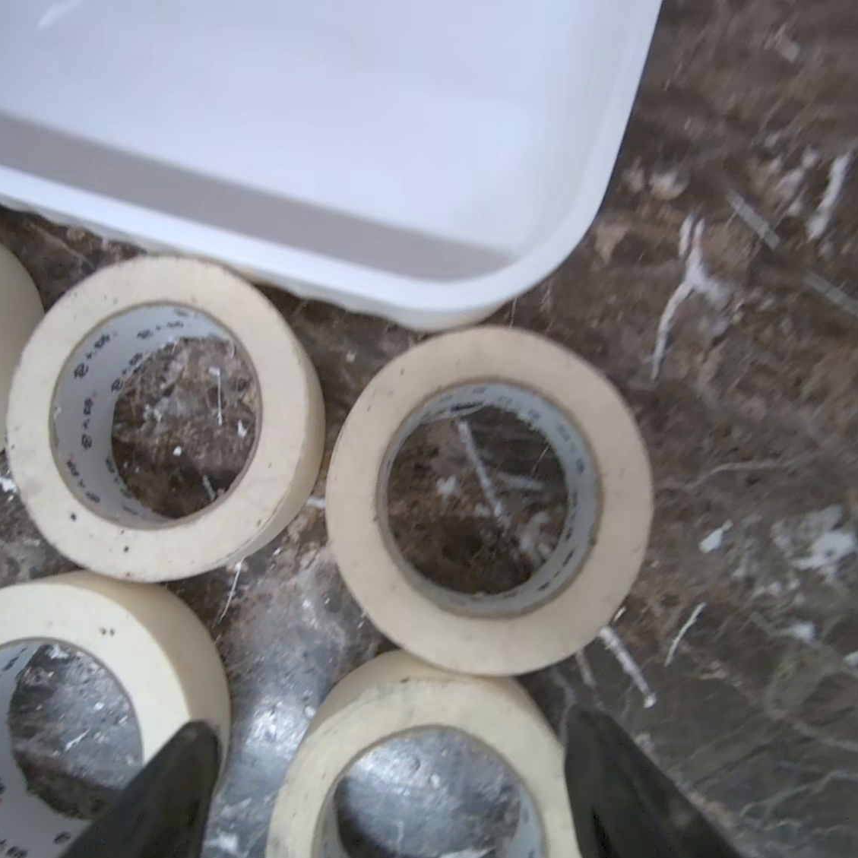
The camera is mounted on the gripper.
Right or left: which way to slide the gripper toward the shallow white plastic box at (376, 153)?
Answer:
Left.
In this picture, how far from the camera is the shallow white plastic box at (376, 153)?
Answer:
Approx. 231 millimeters.
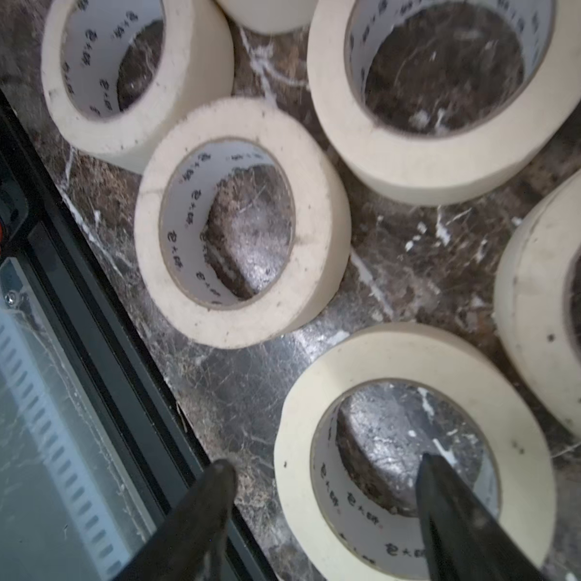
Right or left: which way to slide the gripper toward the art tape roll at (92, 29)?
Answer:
Left.
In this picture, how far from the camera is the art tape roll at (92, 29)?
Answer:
Approx. 204 millimeters.
